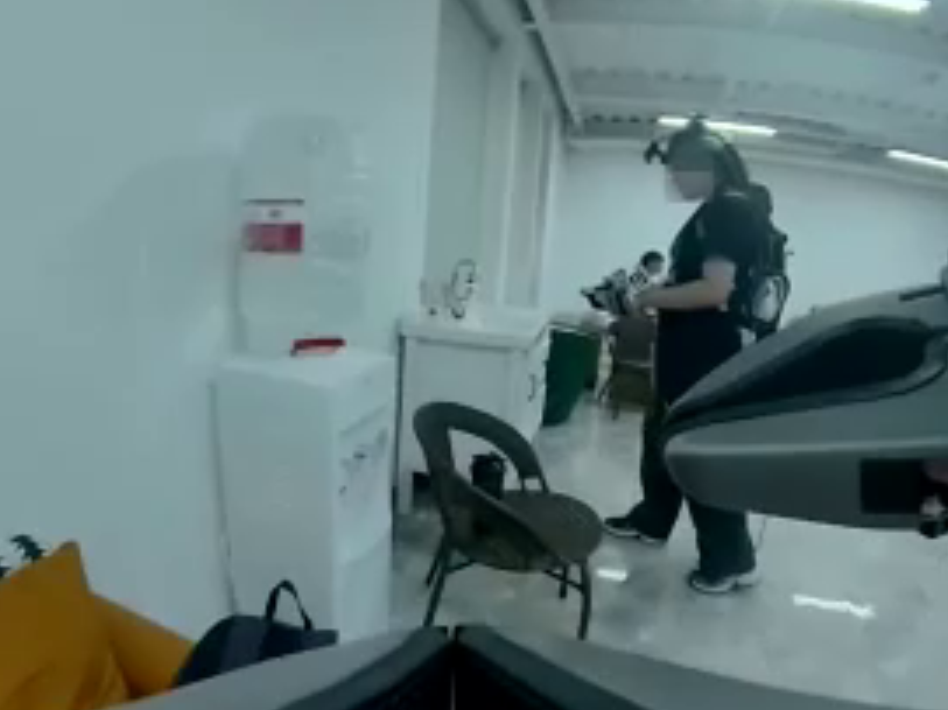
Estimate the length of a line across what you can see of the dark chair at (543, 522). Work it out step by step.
Actual size: about 44.4 cm
Edge pixels: (437, 512), (604, 528)
Size in the image = sqrt((604 - 437)^2 + (528 - 512)^2) = 168 px
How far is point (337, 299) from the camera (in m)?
1.014
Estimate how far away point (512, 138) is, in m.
3.324
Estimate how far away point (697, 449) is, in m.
0.148
